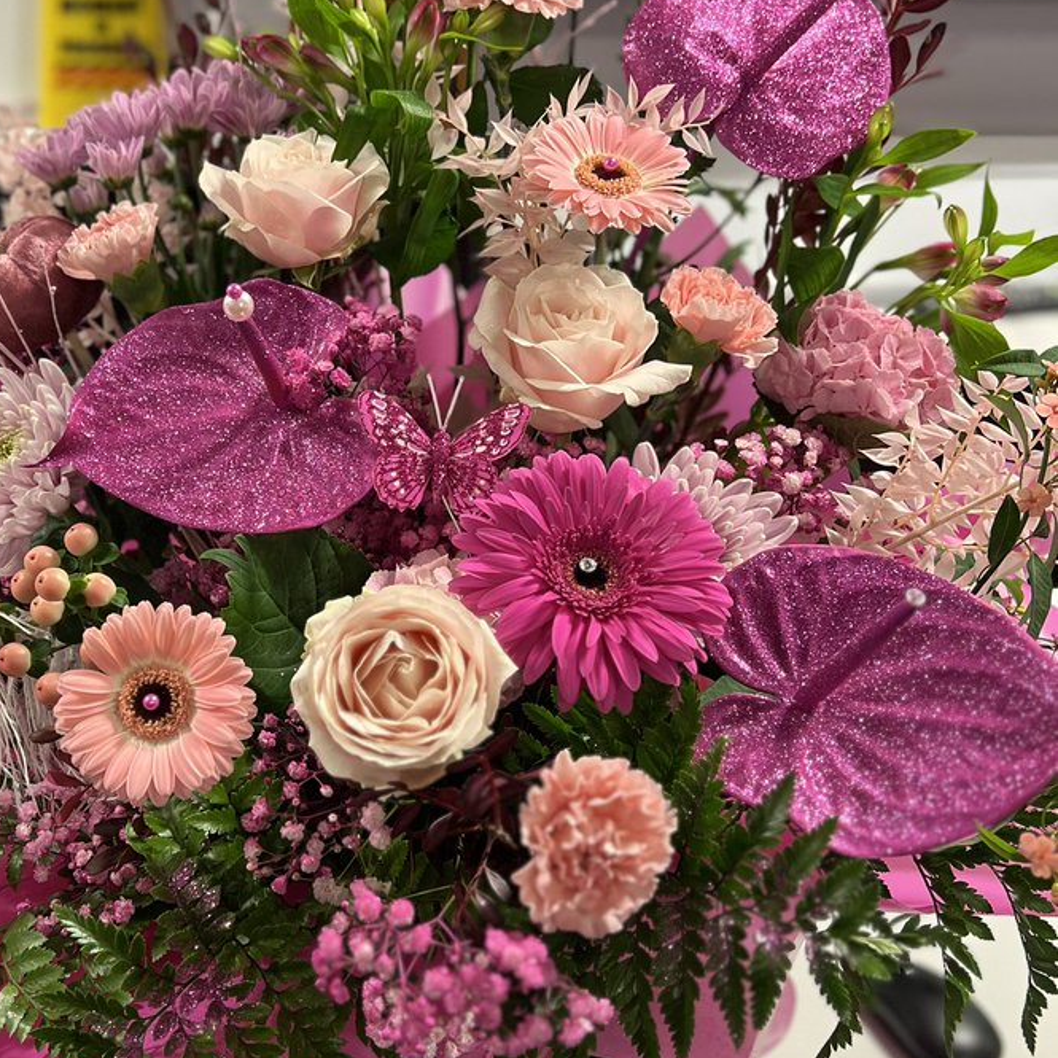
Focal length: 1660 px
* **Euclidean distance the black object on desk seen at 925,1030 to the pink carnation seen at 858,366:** 47 cm.
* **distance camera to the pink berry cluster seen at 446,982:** 54 cm.
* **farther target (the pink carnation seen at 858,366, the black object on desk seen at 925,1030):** The black object on desk.
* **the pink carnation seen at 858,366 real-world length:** 8 cm.
